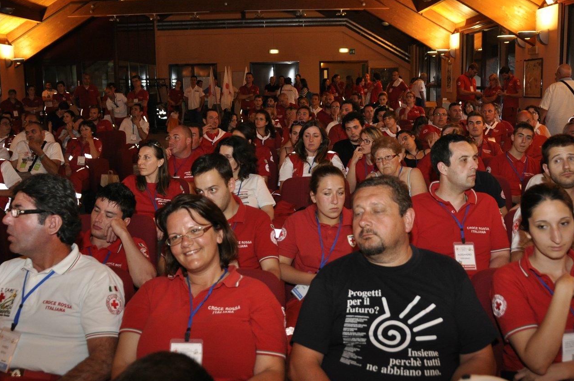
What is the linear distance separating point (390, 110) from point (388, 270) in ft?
19.6

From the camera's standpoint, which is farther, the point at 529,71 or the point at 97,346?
the point at 529,71

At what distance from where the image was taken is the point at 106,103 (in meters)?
14.0

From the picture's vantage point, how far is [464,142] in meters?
3.15

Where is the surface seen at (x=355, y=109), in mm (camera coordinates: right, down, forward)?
(1126, -1315, 8784)

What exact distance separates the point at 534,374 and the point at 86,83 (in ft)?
47.8

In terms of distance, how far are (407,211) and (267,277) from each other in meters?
0.75

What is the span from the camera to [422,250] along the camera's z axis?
80.0 inches

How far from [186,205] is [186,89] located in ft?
51.9

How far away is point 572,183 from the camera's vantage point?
2.97 m

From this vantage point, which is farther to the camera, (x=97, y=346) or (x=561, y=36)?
(x=561, y=36)

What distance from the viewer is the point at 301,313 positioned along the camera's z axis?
195 cm

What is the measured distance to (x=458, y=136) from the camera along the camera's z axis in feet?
10.6

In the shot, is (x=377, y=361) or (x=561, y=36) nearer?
(x=377, y=361)

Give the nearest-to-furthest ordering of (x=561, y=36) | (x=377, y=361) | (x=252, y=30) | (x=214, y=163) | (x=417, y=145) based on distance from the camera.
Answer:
(x=377, y=361) < (x=214, y=163) < (x=417, y=145) < (x=561, y=36) < (x=252, y=30)

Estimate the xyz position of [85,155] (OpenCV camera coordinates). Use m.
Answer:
(-2.52, -0.44, 6.82)

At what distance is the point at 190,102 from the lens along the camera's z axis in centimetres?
1640

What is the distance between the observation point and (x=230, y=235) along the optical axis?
7.24 feet

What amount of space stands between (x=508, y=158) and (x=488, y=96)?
6.61m

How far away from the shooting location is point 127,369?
1.17m

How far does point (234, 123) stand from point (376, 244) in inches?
268

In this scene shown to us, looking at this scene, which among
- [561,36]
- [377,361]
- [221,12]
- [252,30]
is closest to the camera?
[377,361]

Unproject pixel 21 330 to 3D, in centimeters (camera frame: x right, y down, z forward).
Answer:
(-103, 55, 213)
